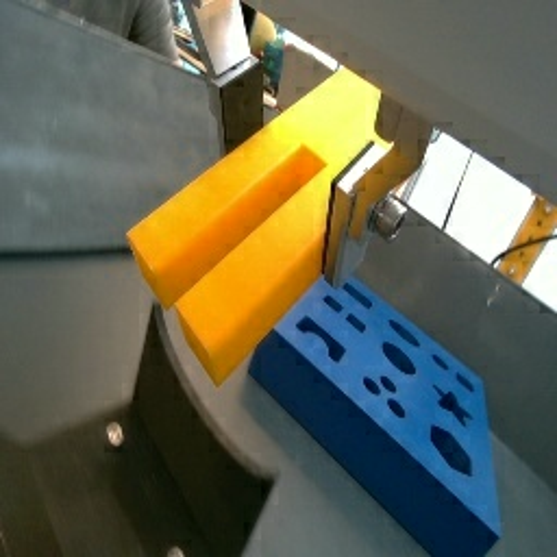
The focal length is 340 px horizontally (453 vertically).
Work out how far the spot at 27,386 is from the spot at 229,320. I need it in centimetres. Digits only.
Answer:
21.6
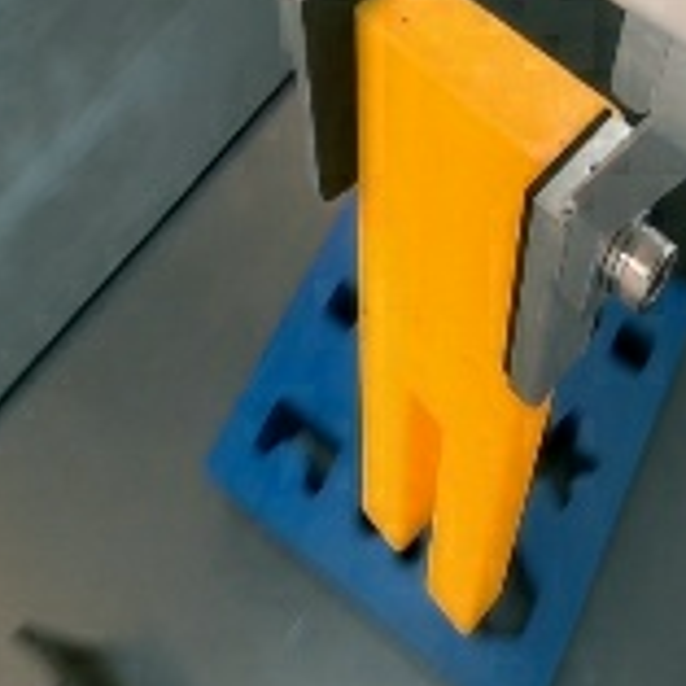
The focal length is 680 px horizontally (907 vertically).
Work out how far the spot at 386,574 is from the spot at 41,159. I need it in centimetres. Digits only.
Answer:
34.9
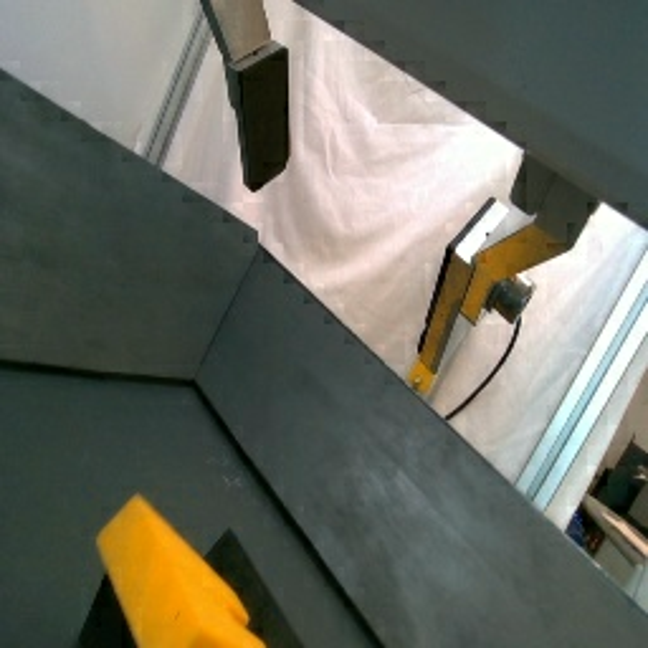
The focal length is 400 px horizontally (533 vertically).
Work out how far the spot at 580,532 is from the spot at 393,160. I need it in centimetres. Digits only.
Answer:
72.9
